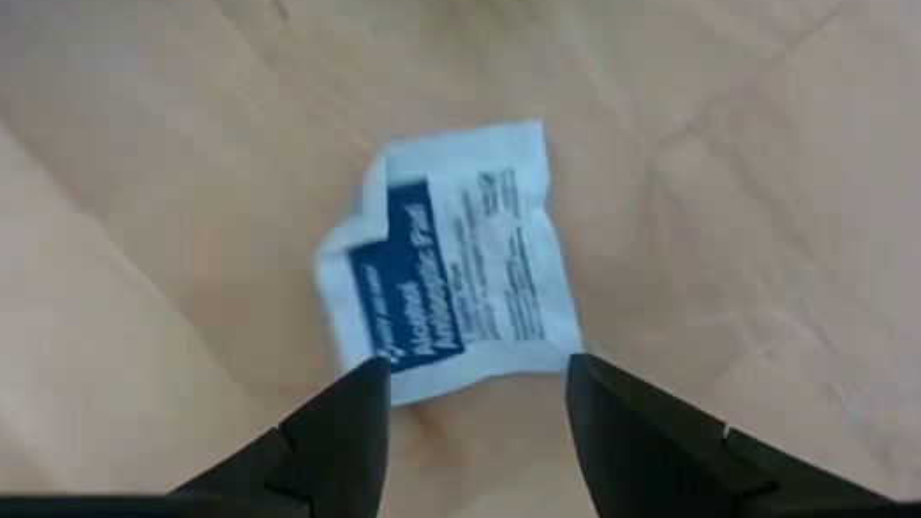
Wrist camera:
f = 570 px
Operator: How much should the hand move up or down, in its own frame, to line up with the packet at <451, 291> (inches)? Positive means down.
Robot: -0.5
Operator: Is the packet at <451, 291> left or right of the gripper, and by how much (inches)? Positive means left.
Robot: +0.2
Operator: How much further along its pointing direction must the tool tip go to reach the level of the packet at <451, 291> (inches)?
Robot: 0.5
